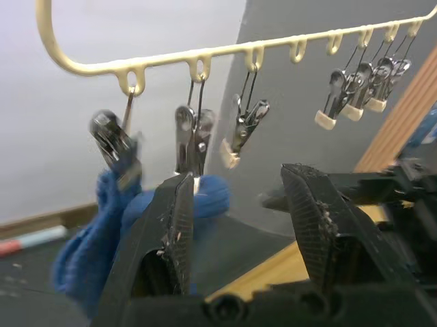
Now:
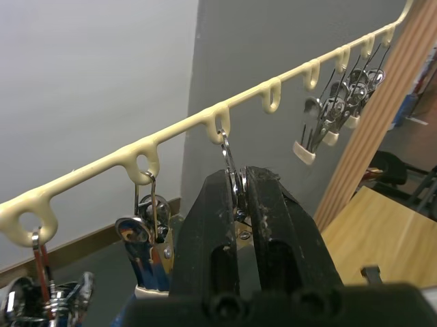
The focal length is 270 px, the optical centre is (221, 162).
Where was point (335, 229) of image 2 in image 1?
hidden
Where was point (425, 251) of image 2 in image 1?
out of view
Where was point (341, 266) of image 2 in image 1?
hidden
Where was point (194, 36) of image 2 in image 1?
[240, 22]
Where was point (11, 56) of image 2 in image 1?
[75, 24]
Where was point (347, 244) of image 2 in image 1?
hidden
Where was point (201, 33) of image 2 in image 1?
[247, 20]
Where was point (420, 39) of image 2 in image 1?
out of view
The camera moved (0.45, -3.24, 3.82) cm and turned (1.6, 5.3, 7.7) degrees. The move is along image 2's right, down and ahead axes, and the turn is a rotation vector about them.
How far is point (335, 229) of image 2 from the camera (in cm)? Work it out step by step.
In image 1: hidden, so can't triangulate
Depth by eye ≈ 41.3 cm
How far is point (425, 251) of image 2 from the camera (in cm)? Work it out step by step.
In image 1: out of view, so can't triangulate
Depth by eye ≈ 41.6 cm
